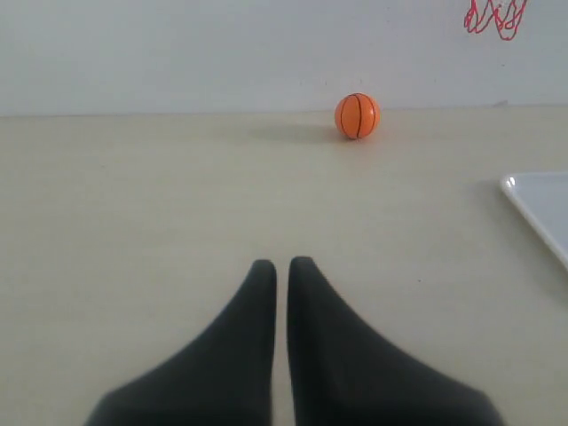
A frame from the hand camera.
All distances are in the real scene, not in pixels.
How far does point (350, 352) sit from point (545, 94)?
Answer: 740mm
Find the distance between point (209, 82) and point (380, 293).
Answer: 431mm
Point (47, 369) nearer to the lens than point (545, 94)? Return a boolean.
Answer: true
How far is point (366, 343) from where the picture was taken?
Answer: 74mm
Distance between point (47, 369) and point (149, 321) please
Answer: 73mm
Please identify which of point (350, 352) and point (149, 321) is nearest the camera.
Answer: point (350, 352)
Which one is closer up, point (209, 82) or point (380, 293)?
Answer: point (380, 293)
